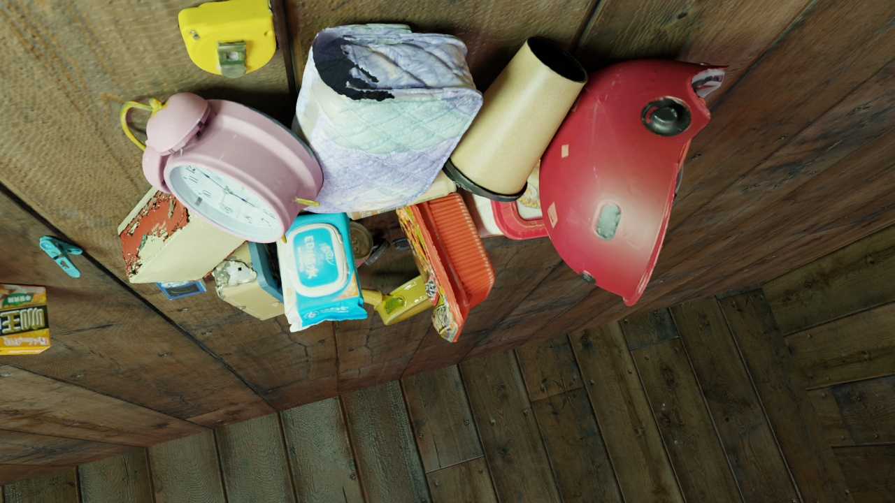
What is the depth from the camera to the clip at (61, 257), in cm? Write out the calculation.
Edges: (41, 237), (80, 276)
Actual span across the view ≈ 5.6 cm
Span in pixels = √((80 − 41)² + (276 − 237)²) = 55 px
Focal length ≈ 640 px
Distance = focal length × actual span ÷ span in pixels = 640 × 5.6 ÷ 55 = 65.2 cm
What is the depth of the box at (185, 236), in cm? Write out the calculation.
Edges: (120, 240), (245, 241)
Actual span across the view ≈ 12.2 cm
Span in pixels = √((245 − 120)² + (241 − 240)²) = 125 px
Distance = focal length × actual span ÷ span in pixels = 640 × 12.2 ÷ 125 = 62.5 cm
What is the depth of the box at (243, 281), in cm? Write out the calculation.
Edges: (259, 243), (259, 319)
Actual span across the view ≈ 9.4 cm
Span in pixels = 319 − 243 = 76 px
Distance = focal length × actual span ÷ span in pixels = 640 × 9.4 ÷ 76 = 79.2 cm
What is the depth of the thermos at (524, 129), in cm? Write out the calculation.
Edges: (558, 46), (474, 194)
Actual span across the view ≈ 15.2 cm
Span in pixels = √((558 − 474)² + (194 − 46)²) = 170 px
Distance = focal length × actual span ÷ span in pixels = 640 × 15.2 ÷ 170 = 57.2 cm
